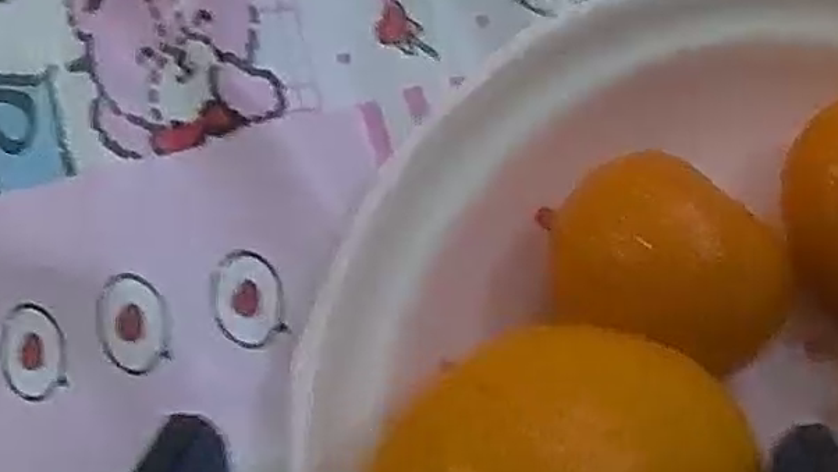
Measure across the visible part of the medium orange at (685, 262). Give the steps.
True size ≈ 4.4 cm
Opposite edges: (552, 216), (789, 298)
Size in the image = √((789 − 552)² + (298 − 216)²) = 251 px
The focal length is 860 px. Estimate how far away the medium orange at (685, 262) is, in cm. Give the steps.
Depth = focal length × true size / size in the image = 860 × 4.4 / 251 = 15.1 cm
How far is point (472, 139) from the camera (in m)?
0.156
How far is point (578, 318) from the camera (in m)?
0.142
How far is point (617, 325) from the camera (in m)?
0.137
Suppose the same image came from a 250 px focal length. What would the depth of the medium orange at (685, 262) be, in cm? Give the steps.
Depth = focal length × true size / size in the image = 250 × 4.4 / 251 = 4.4 cm
